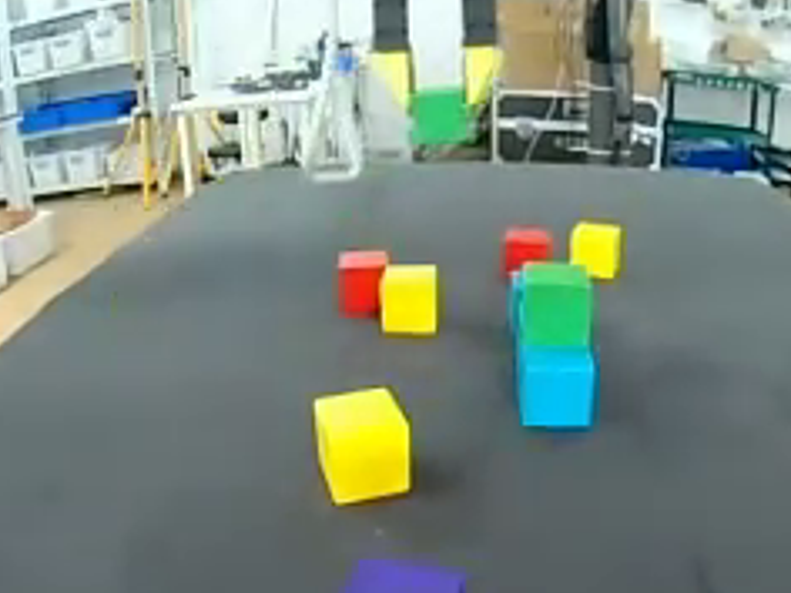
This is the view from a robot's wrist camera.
1. Considering only horizontal position, should the green cube located at <554, 293> be moved right or left to be centred in the frame?
left
2. Locate the green cube located at <554, 293> first; is the red cube located at <363, 273> on its left or right side in the image?
left
3. The yellow cube located at <363, 433> is the target. Which way does the green cube located at <554, 293> have to move in the image to reach it, right or left?
left
4. To reach where the yellow cube located at <363, 433> sits, must the red cube located at <363, 273> move closer to the camera or farther from the camera?
closer
5. To get to the yellow cube located at <363, 433>, what vertical direction in the photo does the green cube located at <554, 293> need to move in?
down
6. Is the yellow cube located at <363, 433> narrow enough for the fingers, given they open to 2cm? True or false?
false
